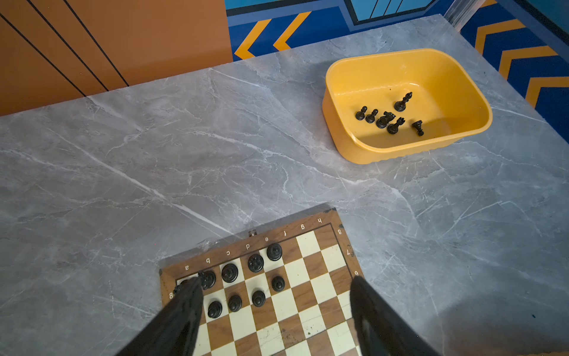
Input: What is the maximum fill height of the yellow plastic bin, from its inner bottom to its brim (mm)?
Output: 62 mm
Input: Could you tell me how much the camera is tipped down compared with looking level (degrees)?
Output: 68 deg
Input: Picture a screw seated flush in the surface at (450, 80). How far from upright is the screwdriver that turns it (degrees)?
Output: 85 deg
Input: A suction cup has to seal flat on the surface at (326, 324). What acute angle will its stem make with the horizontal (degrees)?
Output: 89 deg
